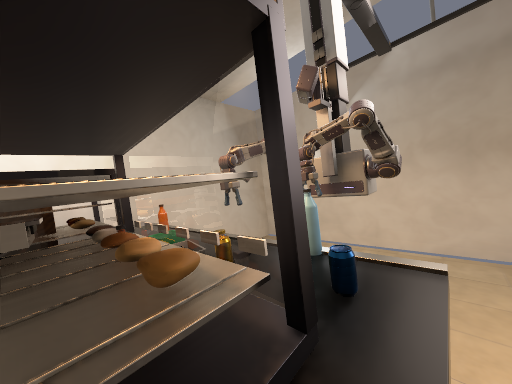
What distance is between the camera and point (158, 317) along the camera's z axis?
11.39 inches

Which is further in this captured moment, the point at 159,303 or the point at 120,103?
the point at 120,103

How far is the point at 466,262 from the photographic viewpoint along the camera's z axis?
90.81 inches

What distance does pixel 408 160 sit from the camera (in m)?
2.704

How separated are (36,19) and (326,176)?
94.2 cm

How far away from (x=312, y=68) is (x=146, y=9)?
0.690m

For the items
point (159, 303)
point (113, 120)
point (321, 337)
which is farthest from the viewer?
point (113, 120)

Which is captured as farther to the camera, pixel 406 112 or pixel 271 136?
pixel 406 112

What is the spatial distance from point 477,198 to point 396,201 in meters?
0.781

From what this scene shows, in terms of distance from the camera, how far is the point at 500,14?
2.045 m

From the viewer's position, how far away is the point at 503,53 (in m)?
2.061

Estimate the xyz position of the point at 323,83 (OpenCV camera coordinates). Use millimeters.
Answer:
(327, -525, 961)

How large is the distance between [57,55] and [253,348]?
0.620 metres

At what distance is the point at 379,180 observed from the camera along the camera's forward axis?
9.740ft

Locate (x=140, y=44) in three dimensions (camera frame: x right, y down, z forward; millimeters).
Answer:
(-206, -263, 354)

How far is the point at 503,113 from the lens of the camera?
6.911 ft

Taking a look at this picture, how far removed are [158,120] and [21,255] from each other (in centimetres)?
82.4

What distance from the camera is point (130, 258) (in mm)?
481

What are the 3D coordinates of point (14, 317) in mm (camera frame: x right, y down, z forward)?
(-416, 216, 341)

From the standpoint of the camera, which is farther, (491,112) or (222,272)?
(491,112)

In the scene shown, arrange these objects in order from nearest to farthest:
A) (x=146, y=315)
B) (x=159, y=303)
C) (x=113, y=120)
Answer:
(x=146, y=315) < (x=159, y=303) < (x=113, y=120)

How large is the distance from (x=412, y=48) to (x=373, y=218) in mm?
2321

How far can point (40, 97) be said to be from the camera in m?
0.481
